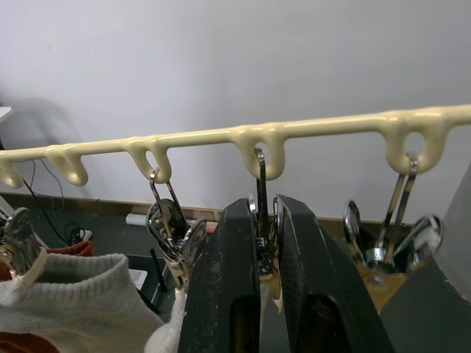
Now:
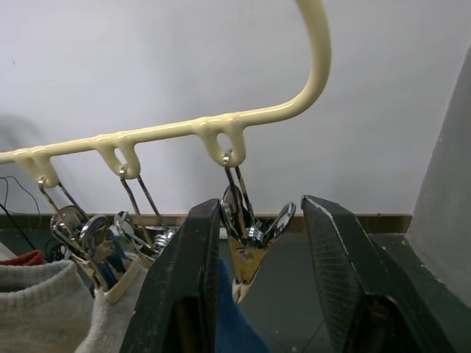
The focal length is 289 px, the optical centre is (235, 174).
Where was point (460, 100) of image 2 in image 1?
out of view
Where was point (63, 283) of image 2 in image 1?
[115, 277]
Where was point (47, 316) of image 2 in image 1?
[98, 309]
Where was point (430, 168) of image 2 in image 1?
[464, 180]
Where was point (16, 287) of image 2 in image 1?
[71, 277]
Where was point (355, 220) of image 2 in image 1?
on the gripper
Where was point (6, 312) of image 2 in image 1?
[62, 303]
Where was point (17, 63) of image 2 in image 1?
[53, 49]
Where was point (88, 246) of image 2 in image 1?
moved
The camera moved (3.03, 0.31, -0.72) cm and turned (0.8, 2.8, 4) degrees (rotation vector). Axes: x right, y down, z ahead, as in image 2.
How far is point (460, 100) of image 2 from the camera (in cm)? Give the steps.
Match in image 1: out of view, so can't triangulate
Depth: about 67.5 cm
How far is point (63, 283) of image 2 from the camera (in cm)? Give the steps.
Match in image 1: (115, 277)
Lens distortion: small
With the camera's turn undone = (115, 277) rotated by (-0.8, -2.8, -4) degrees = (105, 293)
Shift in x = 105 - 63 = 42 px
Pixels from centre = 105 - 235 = -130 px
Depth = (focal length * move right - pixels from centre * move ahead) / shift = (289 * 3.03 - (-130) * (-0.72)) / 42 = (875.67 - 93.6) / 42 = 782.07 / 42 = 18.6 cm
